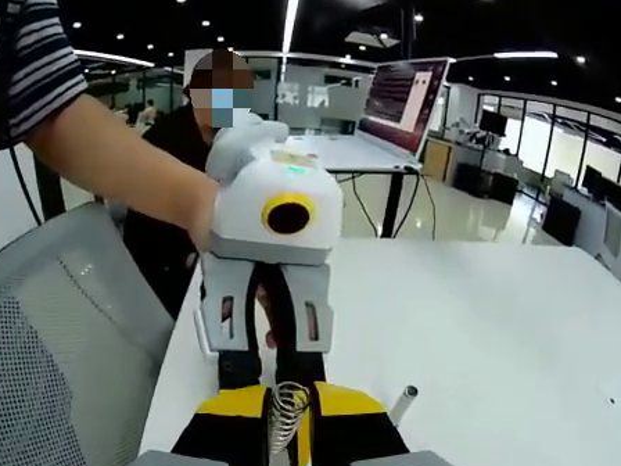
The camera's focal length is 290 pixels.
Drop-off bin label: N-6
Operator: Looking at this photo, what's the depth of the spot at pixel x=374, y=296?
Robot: 16.1 inches
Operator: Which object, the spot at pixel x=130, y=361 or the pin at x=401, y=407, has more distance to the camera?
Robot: The spot at pixel x=130, y=361
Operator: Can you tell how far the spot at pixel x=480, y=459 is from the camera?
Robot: 6.9 inches
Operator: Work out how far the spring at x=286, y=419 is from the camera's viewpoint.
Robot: 4.5 inches
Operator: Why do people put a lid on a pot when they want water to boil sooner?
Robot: The lid traps heat and steam, so the water warms up faster.
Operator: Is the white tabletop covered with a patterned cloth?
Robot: No, the white tabletop is bare of any cloth.
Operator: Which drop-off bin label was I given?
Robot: Bin N-6
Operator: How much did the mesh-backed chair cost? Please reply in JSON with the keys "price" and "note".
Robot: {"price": null, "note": "The photo can't show what the chair cost."}
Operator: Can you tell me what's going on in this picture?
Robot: A hand-held gripper with black and yellow jaws holds a metal coil over a white table in an office, with someone seated behind it and a monitor on another desk.
